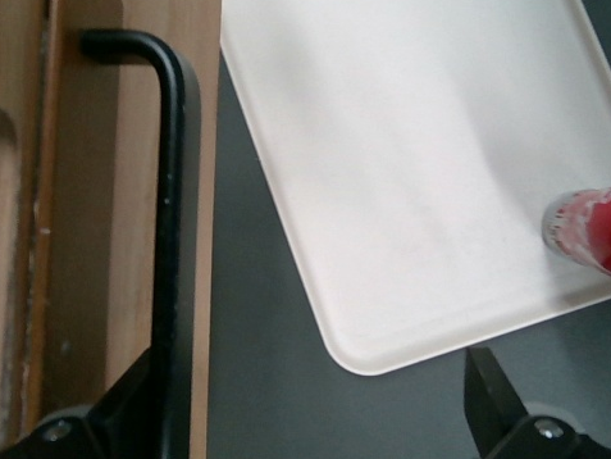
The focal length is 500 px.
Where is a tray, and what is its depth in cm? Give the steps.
Location: (425, 86)
Edge pixels: (261, 159), (598, 42)
Apparent size = √((598 - 261)² + (159 - 42)²) = 357 px
Physical size ≈ 27.5 cm
Depth = focal length × physical size / apparent size = 500 × 27.5 / 357 = 38.5 cm
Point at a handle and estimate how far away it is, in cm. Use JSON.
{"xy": [104, 45], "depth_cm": 13.8}
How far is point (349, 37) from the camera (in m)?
0.397
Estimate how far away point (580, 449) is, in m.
0.091
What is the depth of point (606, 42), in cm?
37.1
